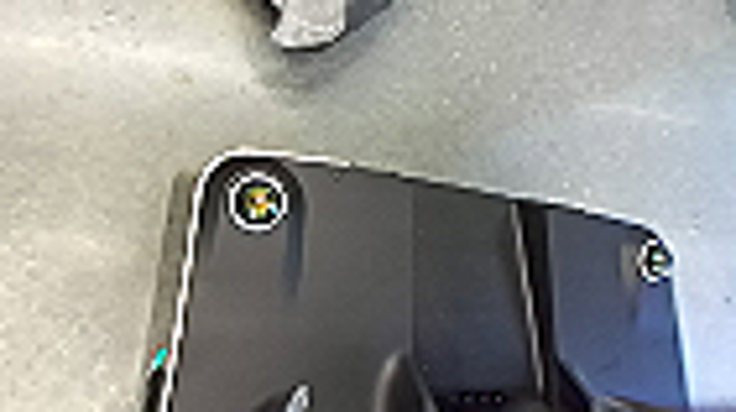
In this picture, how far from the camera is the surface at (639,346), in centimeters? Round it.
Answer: 62 cm
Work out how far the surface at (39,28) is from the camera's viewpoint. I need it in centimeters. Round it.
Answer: 67 cm
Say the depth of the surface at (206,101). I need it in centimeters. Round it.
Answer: 74 cm
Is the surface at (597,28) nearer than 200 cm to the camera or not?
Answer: Yep
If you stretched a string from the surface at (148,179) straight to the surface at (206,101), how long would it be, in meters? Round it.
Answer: 0.15 m
